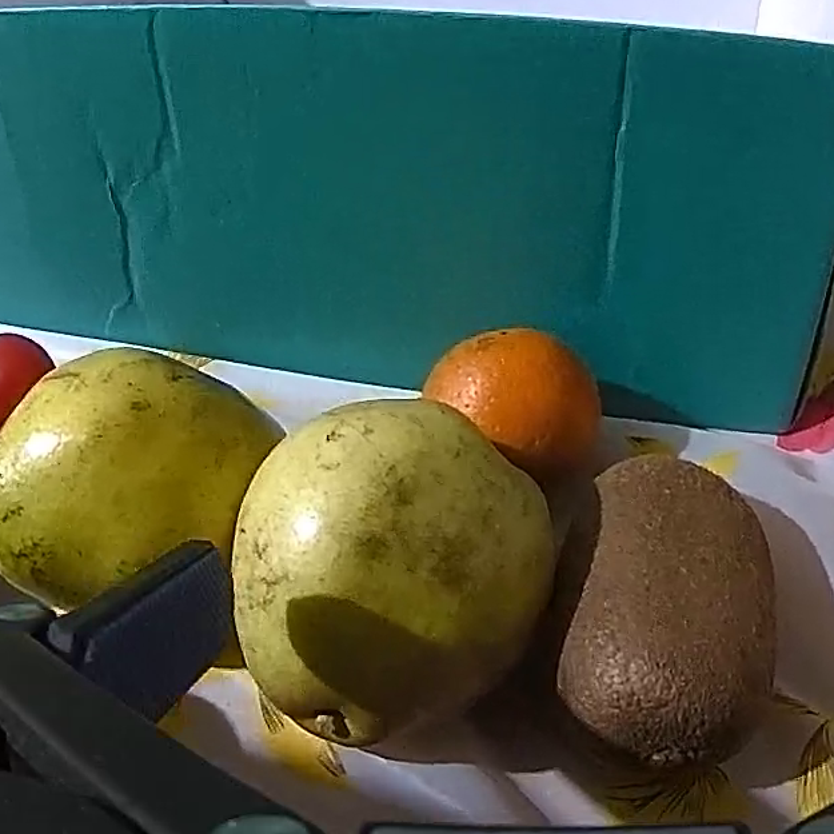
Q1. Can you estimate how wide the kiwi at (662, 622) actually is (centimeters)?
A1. 4.3

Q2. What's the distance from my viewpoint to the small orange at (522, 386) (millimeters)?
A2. 216

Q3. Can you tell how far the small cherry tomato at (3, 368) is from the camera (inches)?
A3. 8.0

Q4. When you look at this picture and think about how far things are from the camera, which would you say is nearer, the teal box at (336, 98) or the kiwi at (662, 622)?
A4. kiwi

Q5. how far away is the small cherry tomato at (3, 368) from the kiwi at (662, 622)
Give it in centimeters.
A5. 15.5

